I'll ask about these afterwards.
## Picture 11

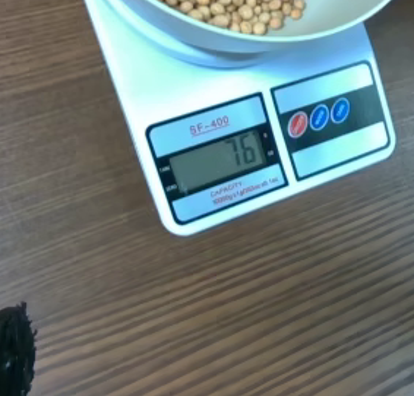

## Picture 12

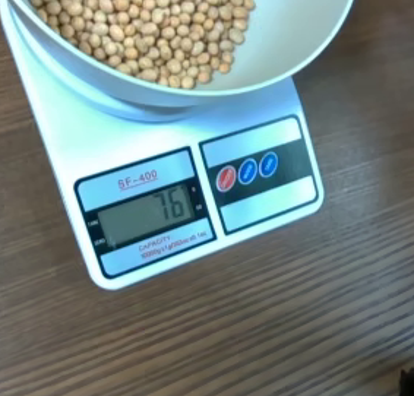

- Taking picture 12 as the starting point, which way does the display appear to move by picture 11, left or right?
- Right.
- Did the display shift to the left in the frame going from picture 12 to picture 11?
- No.
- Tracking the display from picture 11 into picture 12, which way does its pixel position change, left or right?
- Left.
